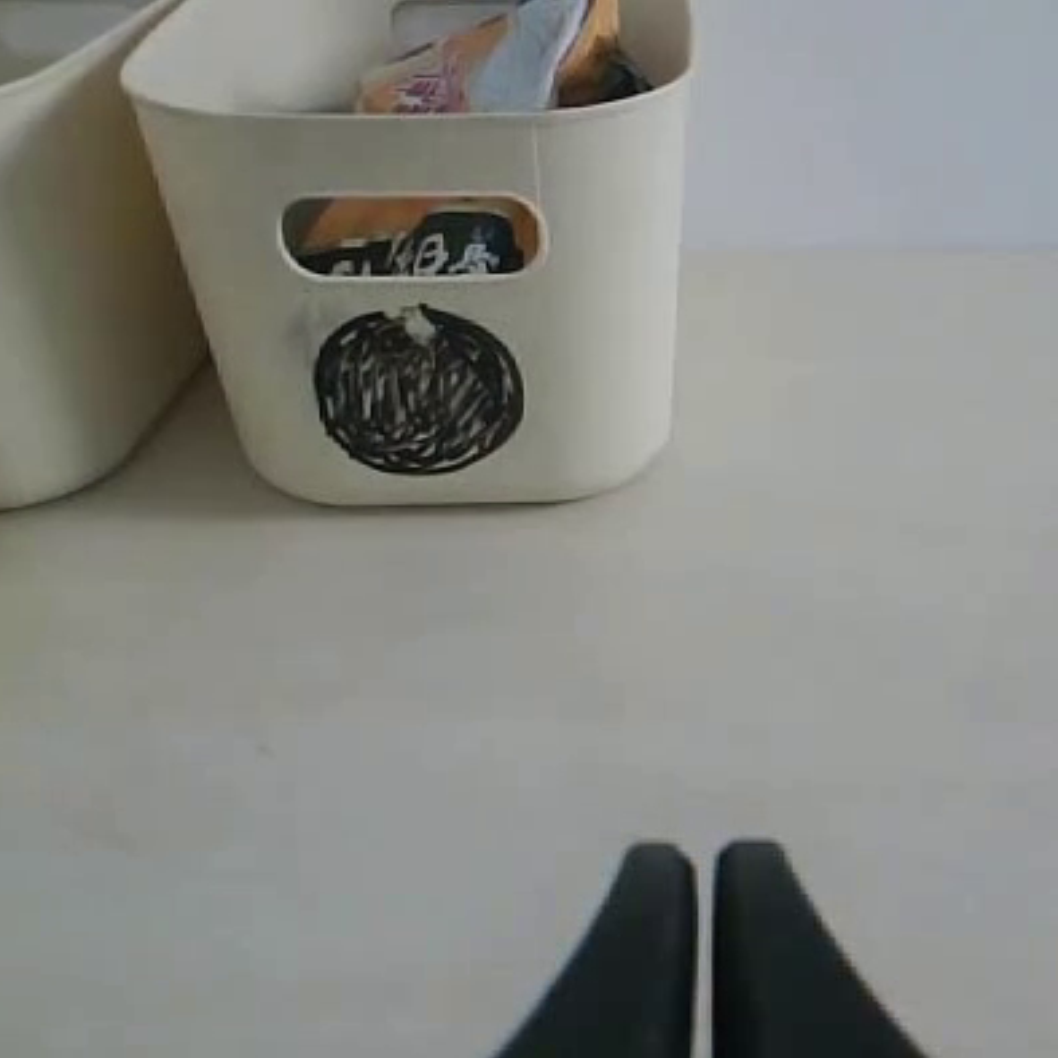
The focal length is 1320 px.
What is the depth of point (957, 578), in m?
0.445
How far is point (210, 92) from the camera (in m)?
0.486
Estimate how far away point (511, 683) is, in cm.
40.1
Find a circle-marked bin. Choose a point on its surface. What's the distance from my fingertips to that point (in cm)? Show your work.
Where the fingertips would meet: at (718, 932), depth ≈ 12.0 cm
Circle-marked bin: at (492, 388), depth ≈ 44.1 cm
Forward = object depth − fingertip depth = 44.1 − 12.0 = 32.1 cm
Right of the fingertips ≈ -7.6 cm
Down from the fingertips ≈ -9.6 cm
Total distance = √(forward² + right² + down²) = √(32.1² + (-7.6)² + (-9.6)²) = 34.4 cm
